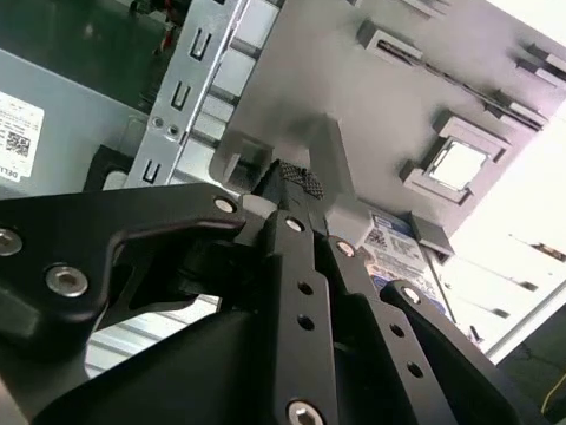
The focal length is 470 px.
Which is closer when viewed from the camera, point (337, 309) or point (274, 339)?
point (274, 339)

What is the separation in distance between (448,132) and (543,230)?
14.9cm

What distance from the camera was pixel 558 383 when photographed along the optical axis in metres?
1.738

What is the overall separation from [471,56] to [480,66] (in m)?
0.011

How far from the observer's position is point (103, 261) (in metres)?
0.079

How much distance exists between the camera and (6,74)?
0.631 feet

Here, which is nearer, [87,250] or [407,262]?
[87,250]

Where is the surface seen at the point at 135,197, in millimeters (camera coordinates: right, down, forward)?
(-33, -3, 101)

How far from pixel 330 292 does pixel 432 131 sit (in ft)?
0.928

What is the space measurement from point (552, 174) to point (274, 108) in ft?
0.781

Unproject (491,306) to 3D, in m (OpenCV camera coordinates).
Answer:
(0.207, 0.094, 0.474)

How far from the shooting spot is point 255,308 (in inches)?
3.92

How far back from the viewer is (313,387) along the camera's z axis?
0.236ft

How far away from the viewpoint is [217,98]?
0.361 meters

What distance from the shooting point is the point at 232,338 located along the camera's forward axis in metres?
0.085

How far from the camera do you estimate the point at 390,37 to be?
1.011 ft

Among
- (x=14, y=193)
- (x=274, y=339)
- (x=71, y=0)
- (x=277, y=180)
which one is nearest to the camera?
(x=274, y=339)

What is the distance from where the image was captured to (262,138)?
37.0 cm

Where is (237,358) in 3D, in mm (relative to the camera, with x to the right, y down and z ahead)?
(-8, 26, 82)

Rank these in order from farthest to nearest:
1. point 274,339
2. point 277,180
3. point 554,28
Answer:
point 554,28 → point 277,180 → point 274,339

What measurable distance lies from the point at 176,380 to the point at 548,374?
6.614 ft

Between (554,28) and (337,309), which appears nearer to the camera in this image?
(337,309)

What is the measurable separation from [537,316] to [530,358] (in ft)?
4.652
